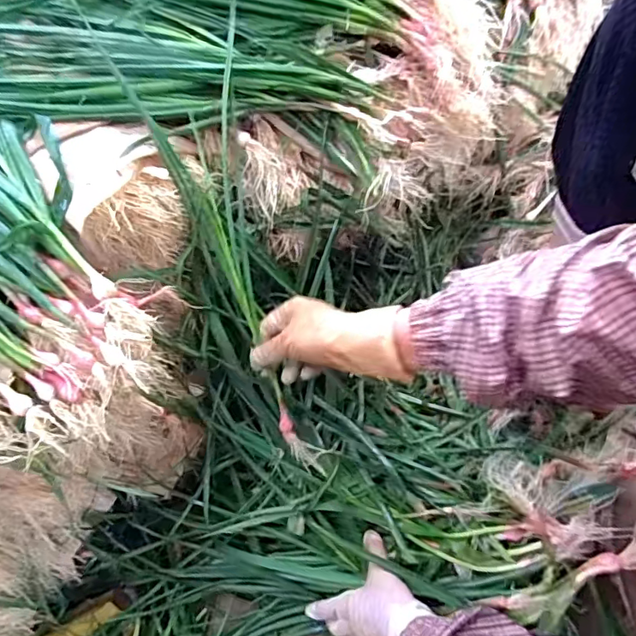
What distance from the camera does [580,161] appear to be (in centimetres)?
48.6

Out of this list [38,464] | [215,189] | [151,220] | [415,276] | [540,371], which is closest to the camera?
[540,371]

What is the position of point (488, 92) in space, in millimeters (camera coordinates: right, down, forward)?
(197, -266, 678)

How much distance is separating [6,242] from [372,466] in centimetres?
44.8

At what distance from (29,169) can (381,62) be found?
0.40 m

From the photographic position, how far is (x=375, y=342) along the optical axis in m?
0.44

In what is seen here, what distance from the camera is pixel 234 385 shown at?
595 millimetres

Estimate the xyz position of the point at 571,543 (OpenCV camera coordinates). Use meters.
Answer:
(0.251, 0.230, 0.556)

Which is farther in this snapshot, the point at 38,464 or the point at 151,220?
the point at 151,220

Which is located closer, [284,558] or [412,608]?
[412,608]

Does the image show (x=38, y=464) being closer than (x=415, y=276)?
Yes

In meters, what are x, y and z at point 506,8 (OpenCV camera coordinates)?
(0.224, -0.377, 0.707)

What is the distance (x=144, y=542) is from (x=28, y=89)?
1.681ft

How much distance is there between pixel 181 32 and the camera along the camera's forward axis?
560 millimetres

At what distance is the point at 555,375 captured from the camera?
14.52 inches

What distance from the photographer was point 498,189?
822 mm

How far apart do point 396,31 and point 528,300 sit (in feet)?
1.22

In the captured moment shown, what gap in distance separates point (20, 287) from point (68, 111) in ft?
0.64

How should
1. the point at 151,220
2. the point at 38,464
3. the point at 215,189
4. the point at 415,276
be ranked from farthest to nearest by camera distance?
the point at 415,276, the point at 215,189, the point at 151,220, the point at 38,464

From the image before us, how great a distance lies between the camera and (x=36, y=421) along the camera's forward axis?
375 millimetres

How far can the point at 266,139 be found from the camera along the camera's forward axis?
580 millimetres

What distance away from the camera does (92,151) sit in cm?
47.8

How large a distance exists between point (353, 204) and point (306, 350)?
0.699 feet
